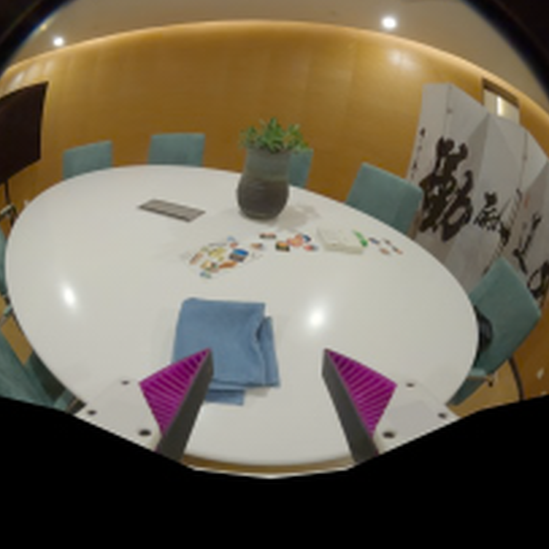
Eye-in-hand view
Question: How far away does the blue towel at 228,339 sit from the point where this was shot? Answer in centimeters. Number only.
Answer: 43

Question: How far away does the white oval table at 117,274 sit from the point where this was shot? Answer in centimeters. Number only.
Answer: 54

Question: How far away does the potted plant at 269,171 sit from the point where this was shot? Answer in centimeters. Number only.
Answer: 78

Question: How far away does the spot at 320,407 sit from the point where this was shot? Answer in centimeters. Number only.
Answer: 37

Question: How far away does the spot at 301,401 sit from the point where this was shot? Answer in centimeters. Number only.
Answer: 38

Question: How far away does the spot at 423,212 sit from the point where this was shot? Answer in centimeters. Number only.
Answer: 143

